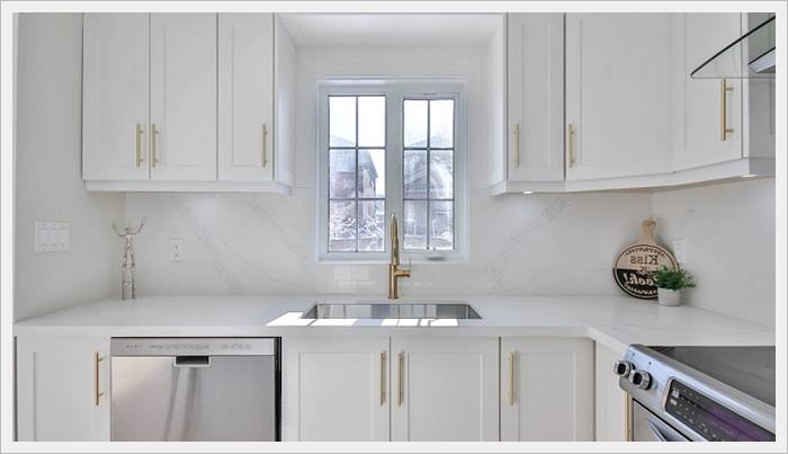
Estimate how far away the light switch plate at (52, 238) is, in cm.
170.3
